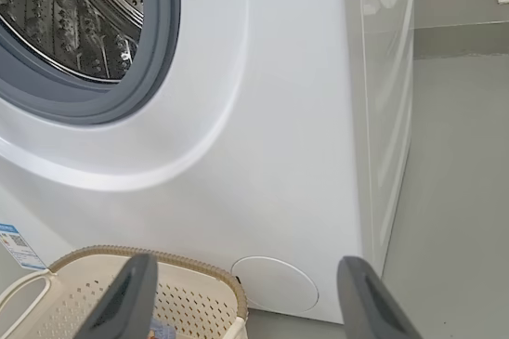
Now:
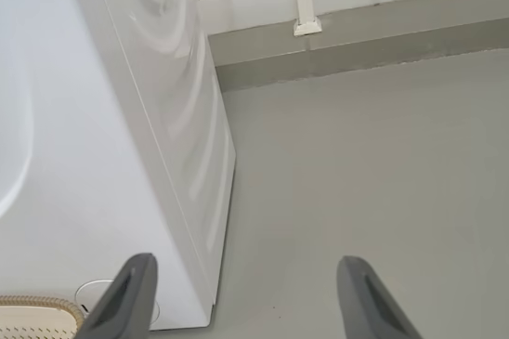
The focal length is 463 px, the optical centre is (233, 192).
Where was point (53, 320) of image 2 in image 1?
[207, 287]
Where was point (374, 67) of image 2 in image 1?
out of view
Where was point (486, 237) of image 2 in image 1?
out of view
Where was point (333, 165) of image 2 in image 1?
out of view
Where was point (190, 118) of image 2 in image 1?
[392, 89]
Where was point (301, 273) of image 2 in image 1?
[489, 289]
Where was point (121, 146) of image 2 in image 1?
[338, 116]
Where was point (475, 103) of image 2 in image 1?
out of view
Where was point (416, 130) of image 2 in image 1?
out of view
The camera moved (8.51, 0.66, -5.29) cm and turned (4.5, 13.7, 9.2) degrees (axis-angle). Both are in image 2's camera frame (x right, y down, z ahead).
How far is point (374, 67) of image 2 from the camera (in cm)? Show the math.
In image 1: out of view, so can't triangulate
Depth by eye: about 107.0 cm
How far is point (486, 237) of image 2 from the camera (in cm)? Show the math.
In image 1: out of view, so can't triangulate
Depth by eye: about 60.2 cm
